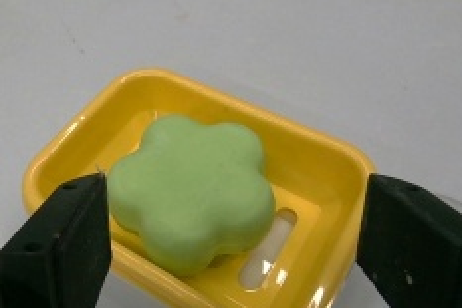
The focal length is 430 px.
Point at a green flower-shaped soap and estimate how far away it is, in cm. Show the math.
Pixel: (191, 197)
Opposite edges: (119, 221), (263, 158)
Apparent size = √((263 - 119)² + (221 - 158)²) = 157 px
Real size ≈ 6.0 cm
Depth = focal length × real size / apparent size = 430 × 6.0 / 157 = 16.4 cm
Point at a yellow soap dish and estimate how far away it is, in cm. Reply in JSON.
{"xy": [276, 303], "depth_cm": 16.8}
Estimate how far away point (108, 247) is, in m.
0.103
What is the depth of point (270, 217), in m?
0.160
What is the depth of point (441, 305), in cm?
7.3
